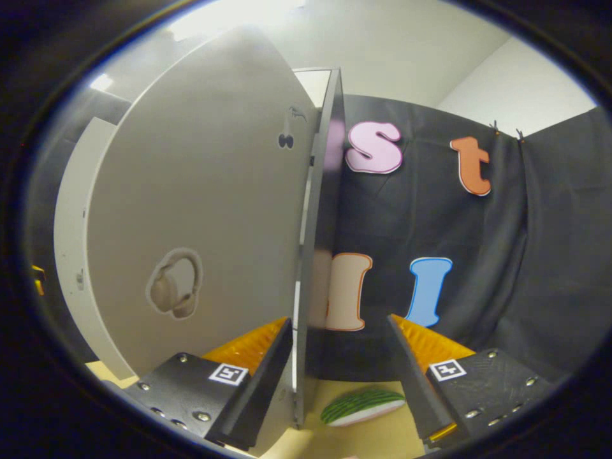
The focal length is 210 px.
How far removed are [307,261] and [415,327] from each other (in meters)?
0.192

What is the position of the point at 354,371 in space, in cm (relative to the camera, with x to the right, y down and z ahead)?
(17.0, 65.6, 62.0)

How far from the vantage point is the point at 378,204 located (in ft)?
1.988

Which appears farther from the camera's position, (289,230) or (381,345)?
(381,345)

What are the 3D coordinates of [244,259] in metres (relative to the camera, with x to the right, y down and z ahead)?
(-0.057, 0.031, 0.179)

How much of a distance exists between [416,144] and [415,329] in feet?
2.327

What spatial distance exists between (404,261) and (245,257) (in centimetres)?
55.0

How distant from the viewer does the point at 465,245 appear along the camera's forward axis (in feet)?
1.751

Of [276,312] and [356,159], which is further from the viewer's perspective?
[356,159]

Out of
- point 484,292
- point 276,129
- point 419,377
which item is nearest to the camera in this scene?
point 419,377

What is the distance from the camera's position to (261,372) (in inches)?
2.93

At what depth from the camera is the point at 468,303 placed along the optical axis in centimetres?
51.7

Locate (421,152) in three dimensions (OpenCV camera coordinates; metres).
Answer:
(0.387, -0.309, 0.580)

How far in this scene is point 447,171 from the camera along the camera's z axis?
55.6 centimetres

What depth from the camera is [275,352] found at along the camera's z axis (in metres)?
0.099

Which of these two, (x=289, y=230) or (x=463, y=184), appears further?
(x=463, y=184)

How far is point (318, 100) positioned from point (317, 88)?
42 millimetres

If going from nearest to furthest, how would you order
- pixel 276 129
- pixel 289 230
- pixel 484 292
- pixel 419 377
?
pixel 419 377 < pixel 276 129 < pixel 289 230 < pixel 484 292

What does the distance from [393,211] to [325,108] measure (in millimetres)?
424

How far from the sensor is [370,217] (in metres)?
0.610

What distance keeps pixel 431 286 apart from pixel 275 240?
59.1cm

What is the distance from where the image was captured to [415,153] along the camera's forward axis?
58.4 centimetres

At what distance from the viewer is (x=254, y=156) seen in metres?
0.177
